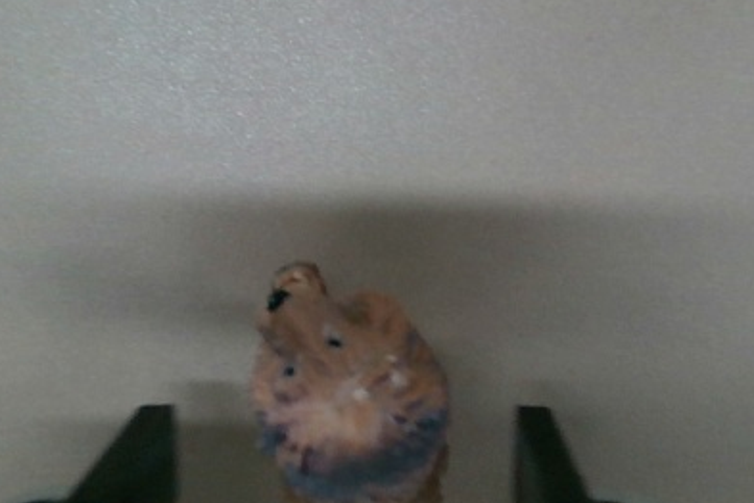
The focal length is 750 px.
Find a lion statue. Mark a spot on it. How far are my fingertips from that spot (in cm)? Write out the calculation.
Where the fingertips would meet: at (345, 437), depth ≈ 16.4 cm
Lion statue: at (348, 429), depth ≈ 11.5 cm
Ahead = object depth − fingertip depth = 11.5 − 16.4 = -4.9 cm
Right of the fingertips ≈ 0.4 cm
Down from the fingertips ≈ -2.0 cm
Straight-line distance = √(ahead² + right² + down²) = √((-4.9)² + 0.4² + (-2.0)²) = 5.3 cm
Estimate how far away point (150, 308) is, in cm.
17.8
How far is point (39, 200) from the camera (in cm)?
17.6
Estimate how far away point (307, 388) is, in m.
0.115
